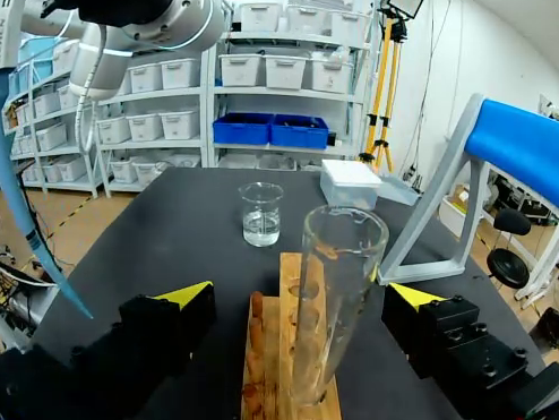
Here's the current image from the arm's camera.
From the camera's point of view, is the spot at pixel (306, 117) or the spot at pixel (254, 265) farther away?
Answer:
spot at pixel (306, 117)
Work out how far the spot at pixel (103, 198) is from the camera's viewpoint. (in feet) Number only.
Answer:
6
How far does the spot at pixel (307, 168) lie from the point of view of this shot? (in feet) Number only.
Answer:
7
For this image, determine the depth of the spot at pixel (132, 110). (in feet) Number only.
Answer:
6
